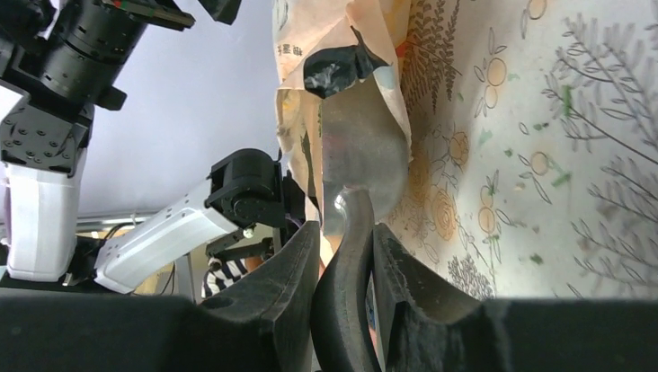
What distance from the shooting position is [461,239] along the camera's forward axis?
0.615 ft

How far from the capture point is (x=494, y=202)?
0.514 ft

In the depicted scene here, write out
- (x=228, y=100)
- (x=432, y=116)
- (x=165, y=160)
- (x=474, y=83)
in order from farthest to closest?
1. (x=165, y=160)
2. (x=228, y=100)
3. (x=432, y=116)
4. (x=474, y=83)

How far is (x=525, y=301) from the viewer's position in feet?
0.108

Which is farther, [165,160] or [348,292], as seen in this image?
[165,160]

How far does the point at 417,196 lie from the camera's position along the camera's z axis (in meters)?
0.242

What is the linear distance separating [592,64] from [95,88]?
0.383m

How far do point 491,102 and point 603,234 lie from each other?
0.070 meters

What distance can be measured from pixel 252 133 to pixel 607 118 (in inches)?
28.11

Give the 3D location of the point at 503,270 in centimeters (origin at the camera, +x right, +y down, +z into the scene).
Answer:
(7.0, 3.4, 15.3)

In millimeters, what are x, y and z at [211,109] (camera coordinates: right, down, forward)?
(-217, -143, 732)

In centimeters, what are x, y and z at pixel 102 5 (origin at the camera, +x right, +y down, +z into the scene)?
(-17.1, -13.6, 29.8)

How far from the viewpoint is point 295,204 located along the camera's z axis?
1.544 feet

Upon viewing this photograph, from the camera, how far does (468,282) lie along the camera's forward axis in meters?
0.182

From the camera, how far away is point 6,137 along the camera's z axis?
359 millimetres

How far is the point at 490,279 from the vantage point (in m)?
0.164

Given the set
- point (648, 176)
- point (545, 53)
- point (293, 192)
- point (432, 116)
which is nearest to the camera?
point (648, 176)

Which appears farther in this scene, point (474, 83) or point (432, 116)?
point (432, 116)

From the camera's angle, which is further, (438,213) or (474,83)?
(438,213)

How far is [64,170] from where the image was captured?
398mm

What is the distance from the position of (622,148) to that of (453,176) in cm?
9.7

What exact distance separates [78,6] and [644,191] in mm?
372

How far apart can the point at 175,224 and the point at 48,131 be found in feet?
0.539
